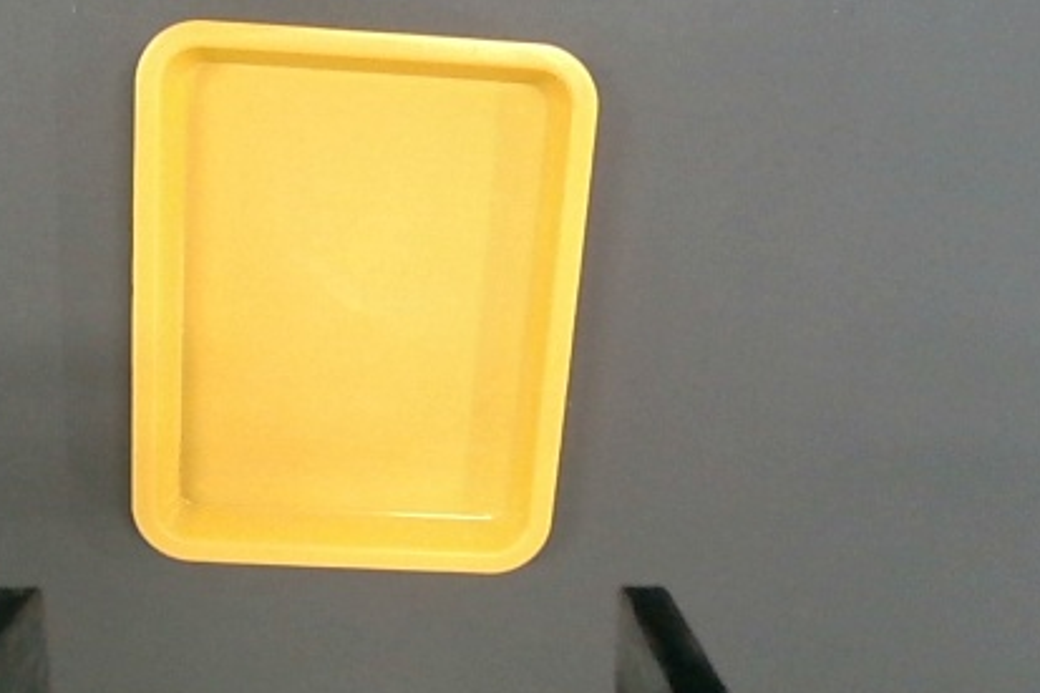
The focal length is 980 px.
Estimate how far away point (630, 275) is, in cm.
61.3
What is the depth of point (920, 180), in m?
0.60
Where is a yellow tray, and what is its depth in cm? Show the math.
Position in the image: (363, 298)
Edge pixels: (344, 569), (369, 33)
Size in pixels = sqrt((369 - 344)^2 + (569 - 33)^2) = 537 px
True size ≈ 33.5 cm
Distance = focal length * true size / size in pixels = 980 * 33.5 / 537 = 61.1 cm
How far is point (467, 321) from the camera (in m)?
0.62
